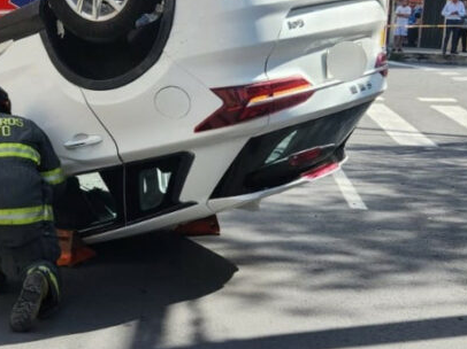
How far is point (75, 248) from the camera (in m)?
4.352
